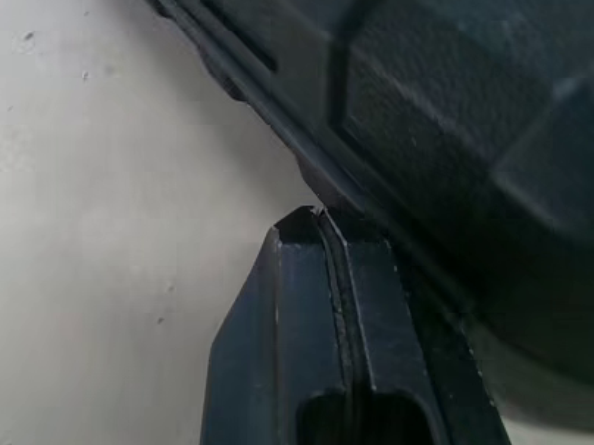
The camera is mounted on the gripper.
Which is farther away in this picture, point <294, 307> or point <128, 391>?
point <128, 391>

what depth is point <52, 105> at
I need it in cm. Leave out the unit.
14.3

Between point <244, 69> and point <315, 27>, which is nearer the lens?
point <315, 27>

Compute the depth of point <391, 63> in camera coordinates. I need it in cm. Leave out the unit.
6.5

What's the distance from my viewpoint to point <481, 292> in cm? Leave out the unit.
7.1

